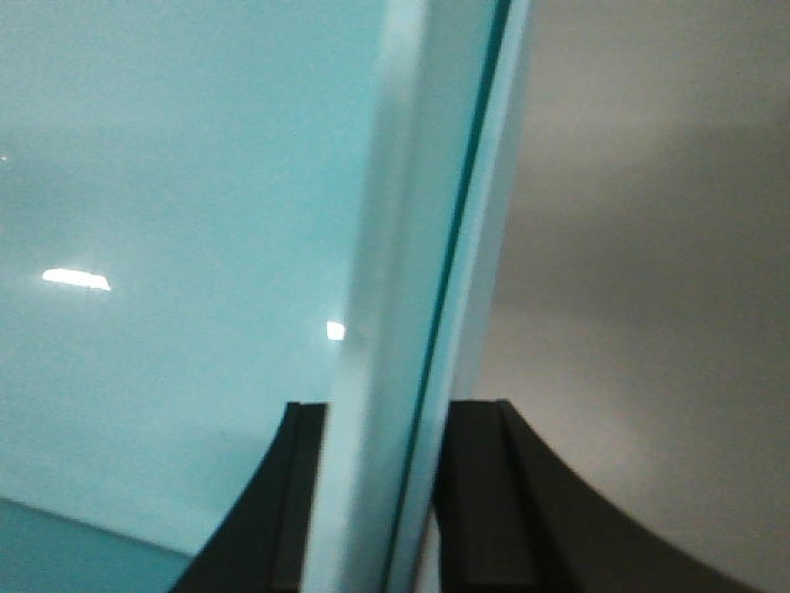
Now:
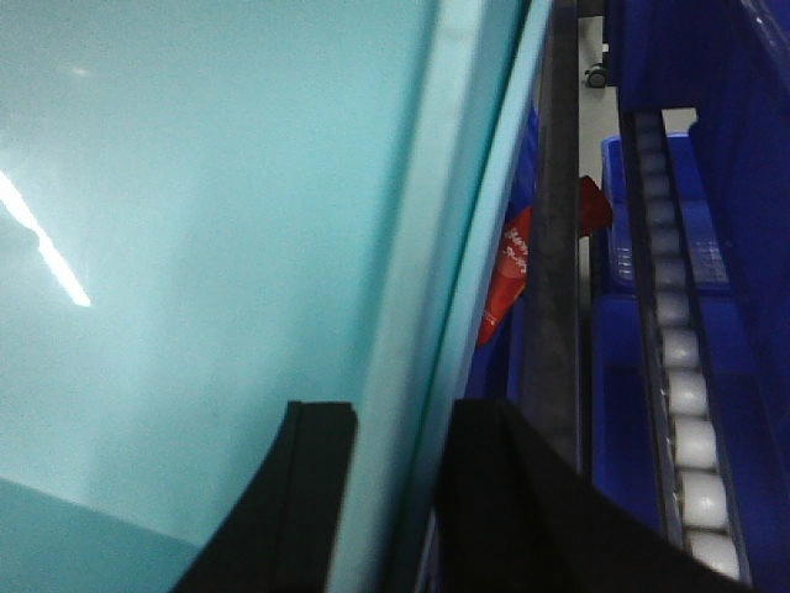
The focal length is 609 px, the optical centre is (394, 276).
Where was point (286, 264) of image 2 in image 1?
[281, 232]
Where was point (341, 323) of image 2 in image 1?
[335, 292]
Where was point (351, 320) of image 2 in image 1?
[345, 289]
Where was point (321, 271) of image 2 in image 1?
[316, 239]
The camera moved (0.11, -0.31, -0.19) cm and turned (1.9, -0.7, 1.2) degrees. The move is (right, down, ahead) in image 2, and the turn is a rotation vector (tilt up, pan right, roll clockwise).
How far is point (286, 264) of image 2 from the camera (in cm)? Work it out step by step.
Match in image 1: (281, 232)
Lens distortion: small
With the camera's turn undone = (281, 232) rotated by (-1.9, 0.7, -1.2) degrees = (288, 255)
Disparity in y = 255 - 264 = -9 px, too small to triangulate
Estimated depth: about 19.5 cm
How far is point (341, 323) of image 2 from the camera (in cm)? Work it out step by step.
Match in image 1: (335, 292)
Lens distortion: small
With the camera's turn undone = (335, 292) rotated by (-1.9, 0.7, -1.2) degrees = (343, 313)
Disparity in y = 313 - 323 = -10 px
Pixels from centre = 313 - 276 = 37 px
Depth = (focal length * move down - pixels from centre * move ahead) / disparity = (609 * (-0.31) - 37 * (-0.19)) / (-10) = (-188.79 - (-7.03)) / (-10) = -181.76 / (-10) = 18.2 cm
